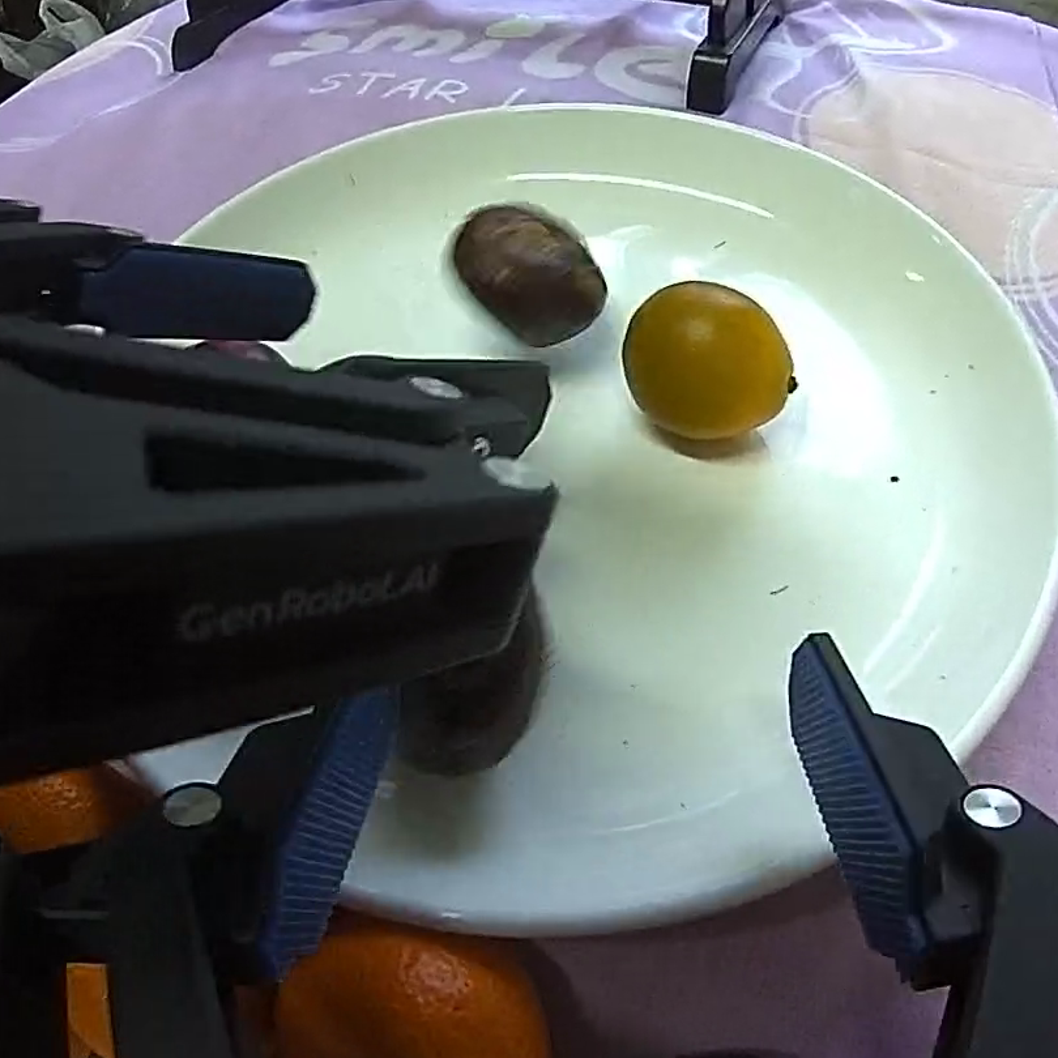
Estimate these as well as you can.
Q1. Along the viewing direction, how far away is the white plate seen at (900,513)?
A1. 18.9 cm

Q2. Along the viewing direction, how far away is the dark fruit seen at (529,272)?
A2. 20.7 cm

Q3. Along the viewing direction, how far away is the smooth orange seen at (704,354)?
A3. 18.7 cm

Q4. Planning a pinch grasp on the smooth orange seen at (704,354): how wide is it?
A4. 3.9 cm

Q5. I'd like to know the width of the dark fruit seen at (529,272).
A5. 3.1 cm

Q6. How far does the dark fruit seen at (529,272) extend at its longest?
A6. 4.5 cm

